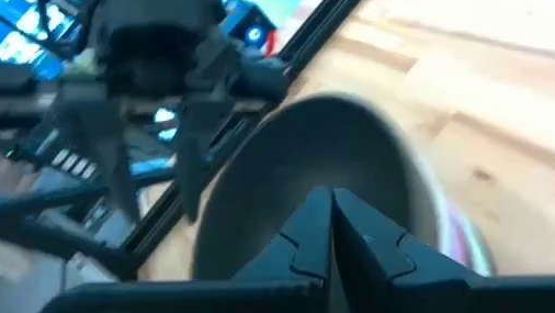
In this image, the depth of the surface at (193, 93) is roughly 23 cm.
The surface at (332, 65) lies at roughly 57 cm from the camera.
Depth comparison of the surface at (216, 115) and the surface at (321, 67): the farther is the surface at (321, 67).
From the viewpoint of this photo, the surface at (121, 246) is 68 cm away.
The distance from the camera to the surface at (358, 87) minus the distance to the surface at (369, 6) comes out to -8 cm.
